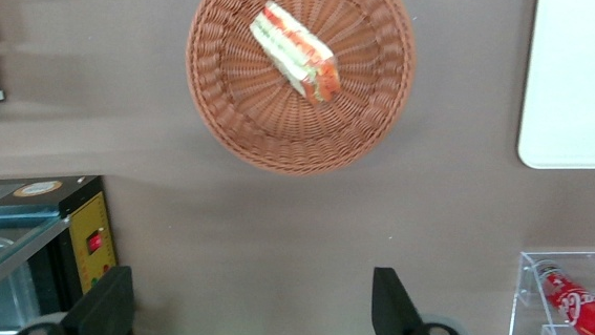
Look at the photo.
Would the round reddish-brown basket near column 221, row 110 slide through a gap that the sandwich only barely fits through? No
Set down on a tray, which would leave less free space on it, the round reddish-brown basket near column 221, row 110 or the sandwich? The round reddish-brown basket
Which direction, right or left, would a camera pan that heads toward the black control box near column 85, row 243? Left
